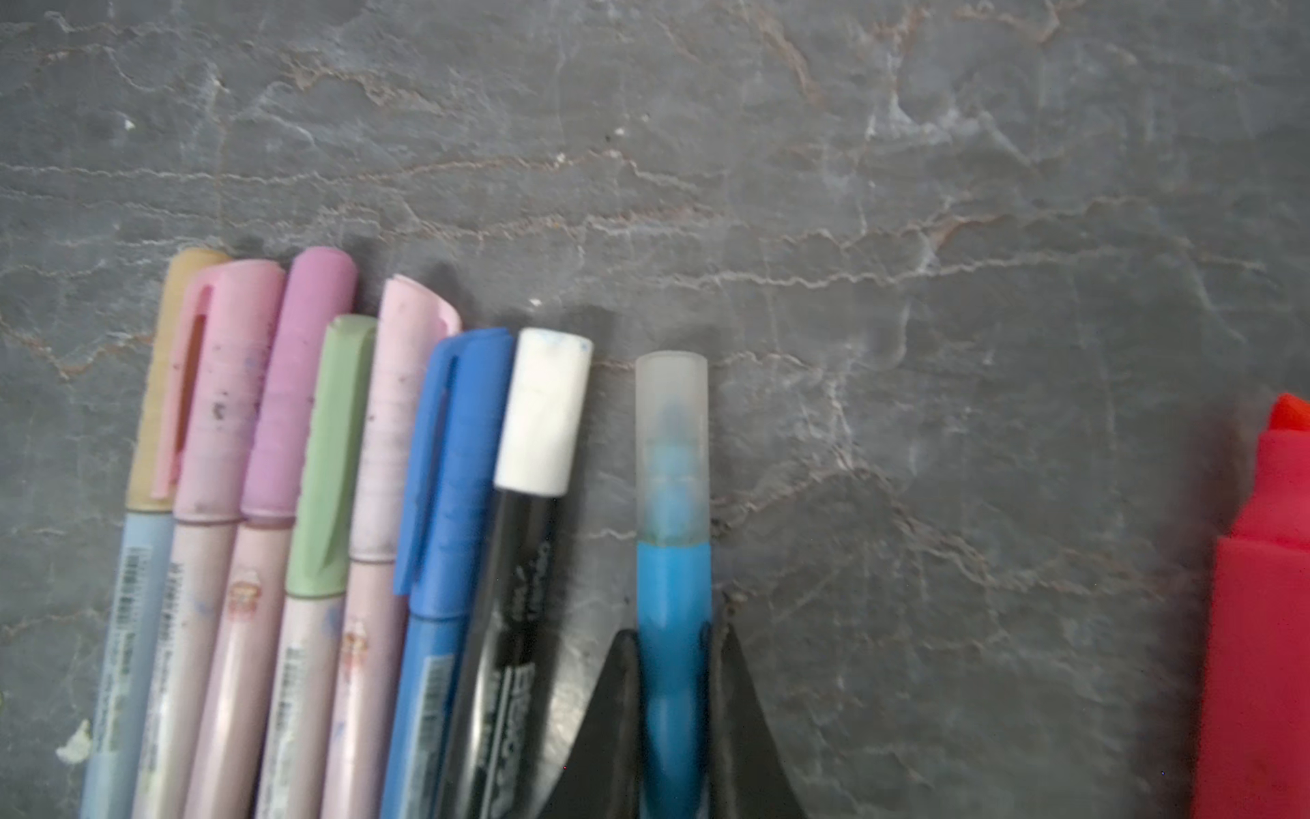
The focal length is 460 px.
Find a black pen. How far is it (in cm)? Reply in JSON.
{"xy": [552, 360], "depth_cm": 9.4}
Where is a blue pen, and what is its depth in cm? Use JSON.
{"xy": [675, 598], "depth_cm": 8.5}
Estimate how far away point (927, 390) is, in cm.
9.9
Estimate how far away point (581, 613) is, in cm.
10.3
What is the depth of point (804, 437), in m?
0.101
